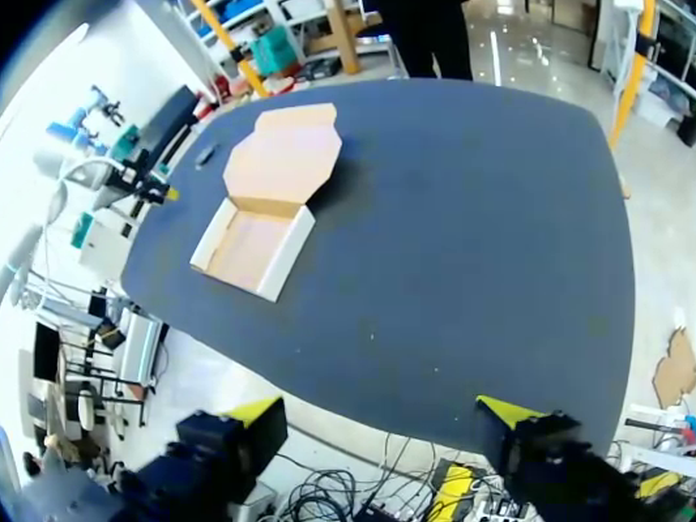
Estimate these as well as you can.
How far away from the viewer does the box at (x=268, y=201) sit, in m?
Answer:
0.430 meters
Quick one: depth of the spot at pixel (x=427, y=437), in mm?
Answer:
248 millimeters
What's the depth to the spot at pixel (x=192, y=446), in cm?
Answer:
5.5 centimeters
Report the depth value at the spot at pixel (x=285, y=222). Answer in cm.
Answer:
44.8 centimeters
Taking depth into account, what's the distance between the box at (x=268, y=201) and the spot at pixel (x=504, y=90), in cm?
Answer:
55.0 centimeters
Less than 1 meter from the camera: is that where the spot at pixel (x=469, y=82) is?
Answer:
Yes
